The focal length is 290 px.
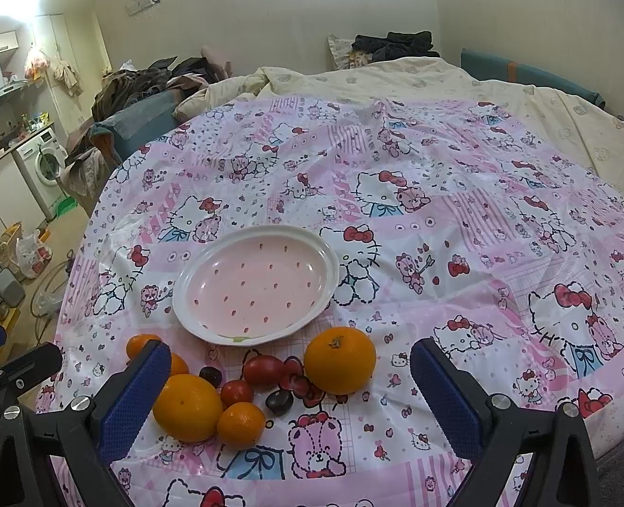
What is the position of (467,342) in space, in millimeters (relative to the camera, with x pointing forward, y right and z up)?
(244, 153, -85)

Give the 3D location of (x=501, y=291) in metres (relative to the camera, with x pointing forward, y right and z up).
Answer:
(0.281, 0.220, -0.043)

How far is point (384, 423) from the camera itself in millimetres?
200

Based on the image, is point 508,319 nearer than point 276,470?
No

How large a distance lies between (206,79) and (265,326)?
1.30m

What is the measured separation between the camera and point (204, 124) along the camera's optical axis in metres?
0.69

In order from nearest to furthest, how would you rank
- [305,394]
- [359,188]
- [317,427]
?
[317,427] < [305,394] < [359,188]

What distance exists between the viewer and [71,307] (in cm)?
36.6

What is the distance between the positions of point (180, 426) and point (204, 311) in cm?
15.2

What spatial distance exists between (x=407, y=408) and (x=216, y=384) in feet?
0.59

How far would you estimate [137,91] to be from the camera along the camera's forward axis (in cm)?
75.8

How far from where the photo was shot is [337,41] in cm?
132.9

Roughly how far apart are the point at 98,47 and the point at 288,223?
397.1cm

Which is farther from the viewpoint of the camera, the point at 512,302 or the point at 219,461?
the point at 512,302

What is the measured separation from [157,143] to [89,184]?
1.213 feet

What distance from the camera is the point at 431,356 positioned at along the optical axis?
0.10m

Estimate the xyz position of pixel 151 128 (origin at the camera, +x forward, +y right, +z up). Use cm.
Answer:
(63.7, -42.3, 33.9)

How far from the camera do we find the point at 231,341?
25.9cm

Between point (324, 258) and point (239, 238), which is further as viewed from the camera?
point (239, 238)

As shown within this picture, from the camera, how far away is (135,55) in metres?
1.18

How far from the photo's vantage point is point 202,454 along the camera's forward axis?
0.630 ft

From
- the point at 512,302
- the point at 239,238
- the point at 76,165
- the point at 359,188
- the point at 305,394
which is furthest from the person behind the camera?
the point at 76,165

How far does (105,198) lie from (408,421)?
0.62 m
